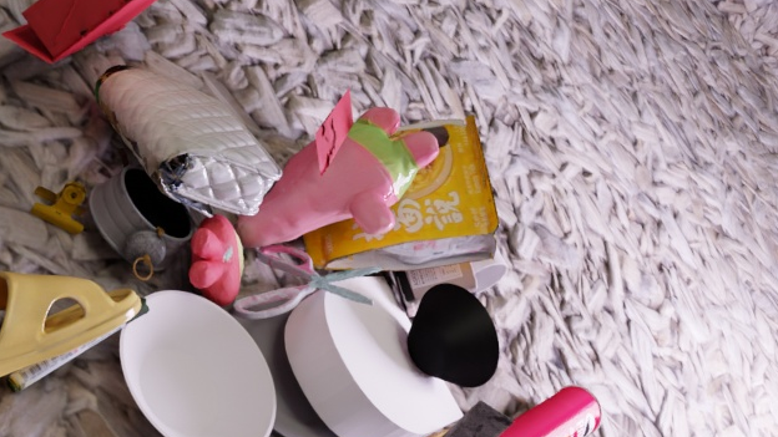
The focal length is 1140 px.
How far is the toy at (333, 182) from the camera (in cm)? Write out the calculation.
Opposite edges: (381, 106), (262, 247)
True size across the line of sight ≈ 20.1 cm
Size in the image = √((381 - 262)² + (247 - 106)²) = 185 px
Distance = focal length × true size / size in the image = 1140 × 20.1 / 185 = 123.9 cm
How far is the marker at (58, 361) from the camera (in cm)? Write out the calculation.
Opposite edges: (11, 386), (146, 305)
True size across the line of sight ≈ 13.6 cm
Size in the image = √((146 - 11)² + (386 - 305)²) = 157 px
Distance = focal length × true size / size in the image = 1140 × 13.6 / 157 = 98.8 cm
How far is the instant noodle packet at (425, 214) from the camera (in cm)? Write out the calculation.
Opposite edges: (303, 239), (495, 239)
True size across the line of sight ≈ 22.3 cm
Size in the image = 495 - 303 = 192 px
Distance = focal length × true size / size in the image = 1140 × 22.3 / 192 = 132.4 cm
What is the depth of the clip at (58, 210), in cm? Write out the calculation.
Opposite edges: (30, 210), (83, 210)
True size across the line of sight ≈ 4.9 cm
Size in the image = 83 - 30 = 53 px
Distance = focal length × true size / size in the image = 1140 × 4.9 / 53 = 105.4 cm
